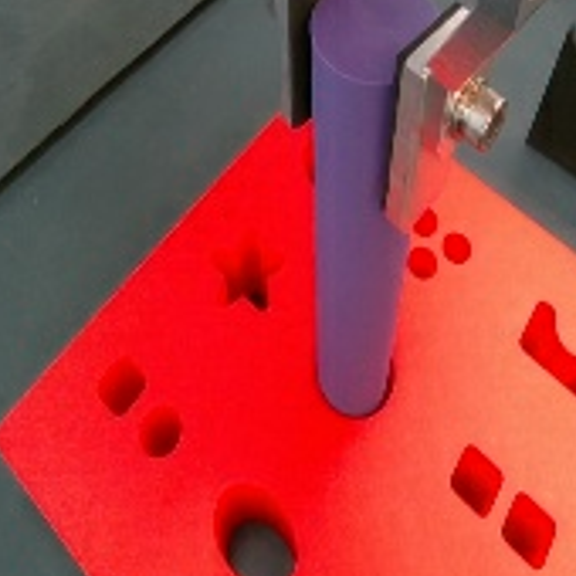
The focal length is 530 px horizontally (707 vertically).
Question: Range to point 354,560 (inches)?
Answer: Estimated at 8.2in.

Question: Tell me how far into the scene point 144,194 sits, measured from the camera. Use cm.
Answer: About 34.8cm.

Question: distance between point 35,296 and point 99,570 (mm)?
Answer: roughly 153mm

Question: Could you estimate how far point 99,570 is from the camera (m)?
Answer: 0.211m, roughly.

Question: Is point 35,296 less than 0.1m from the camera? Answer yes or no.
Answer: no

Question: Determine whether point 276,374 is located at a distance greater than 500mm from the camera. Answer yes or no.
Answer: no

